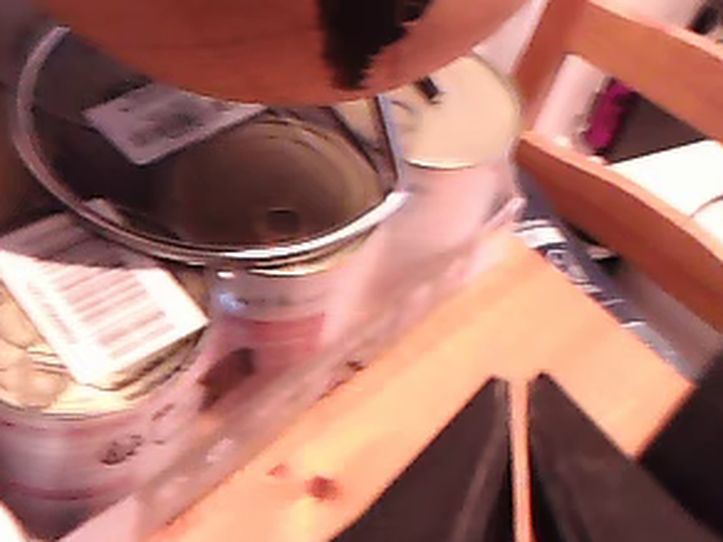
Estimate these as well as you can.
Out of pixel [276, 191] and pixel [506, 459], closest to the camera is pixel [506, 459].
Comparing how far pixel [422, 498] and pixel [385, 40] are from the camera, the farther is pixel [385, 40].
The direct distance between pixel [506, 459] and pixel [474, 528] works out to 0.7in.
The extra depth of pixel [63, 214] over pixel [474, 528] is 15.1in.
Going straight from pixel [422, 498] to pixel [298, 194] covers 15.8in.
